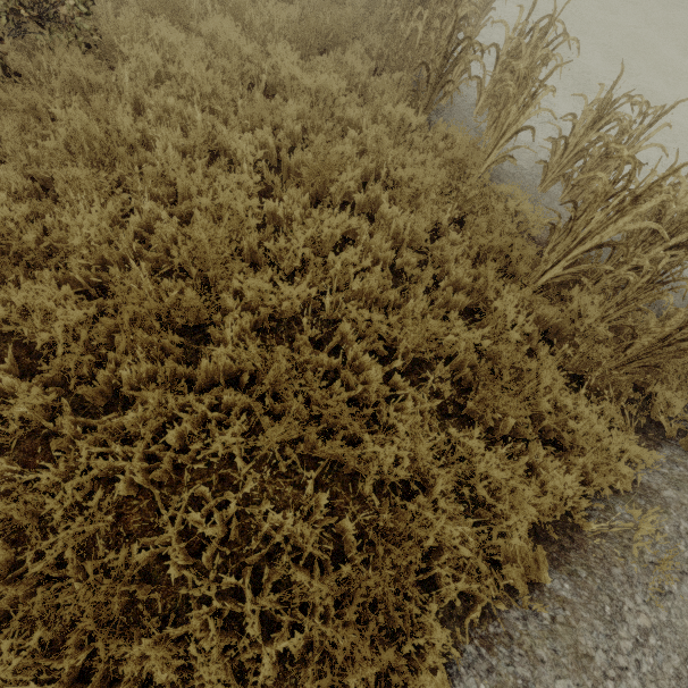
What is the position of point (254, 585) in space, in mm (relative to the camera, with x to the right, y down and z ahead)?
(-669, 1800, 2741)

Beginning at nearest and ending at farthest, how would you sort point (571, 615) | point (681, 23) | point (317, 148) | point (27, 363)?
1. point (571, 615)
2. point (27, 363)
3. point (317, 148)
4. point (681, 23)

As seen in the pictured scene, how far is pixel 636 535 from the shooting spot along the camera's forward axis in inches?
124

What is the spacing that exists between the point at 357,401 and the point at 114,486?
7.07 feet

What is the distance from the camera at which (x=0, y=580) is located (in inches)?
93.6

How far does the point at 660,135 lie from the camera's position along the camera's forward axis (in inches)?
361

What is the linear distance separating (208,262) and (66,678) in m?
3.19

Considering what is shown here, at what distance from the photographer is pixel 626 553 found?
3.05 metres

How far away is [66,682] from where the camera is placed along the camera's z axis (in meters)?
2.18

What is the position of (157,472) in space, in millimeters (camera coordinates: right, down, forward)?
(-1401, 962, 2714)

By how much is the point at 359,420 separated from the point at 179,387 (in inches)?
61.9

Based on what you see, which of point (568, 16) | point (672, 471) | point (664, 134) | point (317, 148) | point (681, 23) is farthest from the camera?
point (681, 23)

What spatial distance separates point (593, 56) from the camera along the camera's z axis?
11023 mm

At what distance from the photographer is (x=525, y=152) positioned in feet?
22.8

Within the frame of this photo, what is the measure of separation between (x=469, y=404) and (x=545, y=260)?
2371 millimetres

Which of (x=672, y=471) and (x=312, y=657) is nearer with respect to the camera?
(x=312, y=657)

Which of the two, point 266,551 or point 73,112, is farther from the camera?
point 73,112

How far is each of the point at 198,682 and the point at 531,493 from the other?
2.63 meters

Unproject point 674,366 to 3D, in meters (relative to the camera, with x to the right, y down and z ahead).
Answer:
(3.74, 0.24, 4.18)

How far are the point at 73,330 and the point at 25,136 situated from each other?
95.0 inches

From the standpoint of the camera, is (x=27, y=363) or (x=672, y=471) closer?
(x=27, y=363)

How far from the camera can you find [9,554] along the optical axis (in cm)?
243

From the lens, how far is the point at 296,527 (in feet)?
8.44
